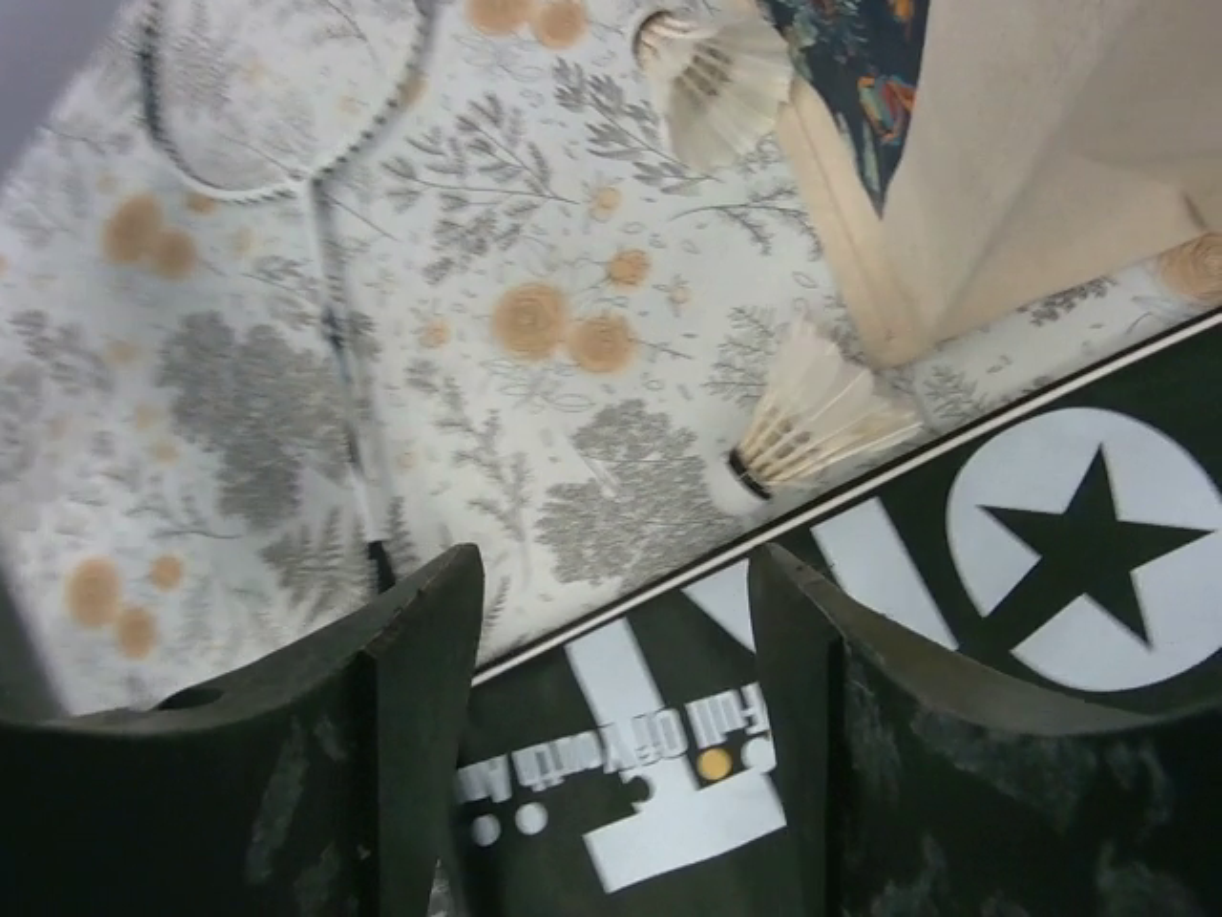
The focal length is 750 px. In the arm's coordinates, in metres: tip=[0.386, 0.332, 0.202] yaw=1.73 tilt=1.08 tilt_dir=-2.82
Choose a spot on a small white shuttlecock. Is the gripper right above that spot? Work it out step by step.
Small white shuttlecock: pixel (718, 75)
Going straight down, the gripper lands at: (732, 588)
Error right in the picture ≈ 0.005 m
Error up in the picture ≈ 0.217 m
Picture right, in the arm's axes = (cos(yaw), sin(yaw)) = (cos(1.73), sin(1.73)) = (-0.159, 0.987)
Picture up, in the arm's axes = (-sin(yaw), cos(yaw)) = (-0.987, -0.159)
Move = error right · picture right + error up · picture up = 0.005 · (-0.159, 0.987) + 0.217 · (-0.987, -0.159) = (-0.215, -0.030) m
Goal = tip + move = (0.386, 0.332) + (-0.215, -0.030) = (0.171, 0.302) m
Length of the move = √((-0.215)² + (-0.030)²) = 0.217 m
Lined up (within 0.02 m)? 0.217 ≥ 0.02, so no
